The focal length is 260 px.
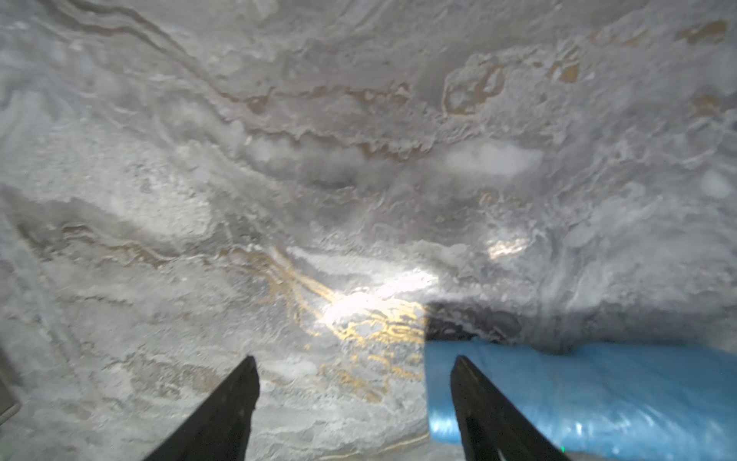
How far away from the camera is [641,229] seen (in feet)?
0.305

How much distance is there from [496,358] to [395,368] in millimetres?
54

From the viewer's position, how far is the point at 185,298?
6.36 inches

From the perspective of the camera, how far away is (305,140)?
0.111 metres

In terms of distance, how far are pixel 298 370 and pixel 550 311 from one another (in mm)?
137

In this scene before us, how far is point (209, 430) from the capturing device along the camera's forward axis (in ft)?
0.211

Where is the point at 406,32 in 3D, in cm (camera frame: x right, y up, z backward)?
(1.8, 6.4, -9.1)

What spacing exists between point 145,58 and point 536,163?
0.559 feet

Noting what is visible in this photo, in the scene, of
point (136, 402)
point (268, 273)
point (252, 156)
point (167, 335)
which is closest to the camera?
point (252, 156)

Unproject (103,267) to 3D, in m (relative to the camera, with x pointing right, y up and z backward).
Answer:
(-0.167, -0.026, -0.169)

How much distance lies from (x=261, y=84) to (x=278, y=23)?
22 millimetres

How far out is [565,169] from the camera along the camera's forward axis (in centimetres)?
9.3

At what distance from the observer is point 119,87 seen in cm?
12.4

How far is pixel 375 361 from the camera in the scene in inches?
5.61

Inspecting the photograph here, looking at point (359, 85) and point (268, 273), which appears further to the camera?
point (268, 273)

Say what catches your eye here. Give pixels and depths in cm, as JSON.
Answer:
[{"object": "blue roll", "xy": [599, 399], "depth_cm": 9.1}, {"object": "table", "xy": [278, 159], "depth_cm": 11.7}]

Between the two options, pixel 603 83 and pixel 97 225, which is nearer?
pixel 603 83

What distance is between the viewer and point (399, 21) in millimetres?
91
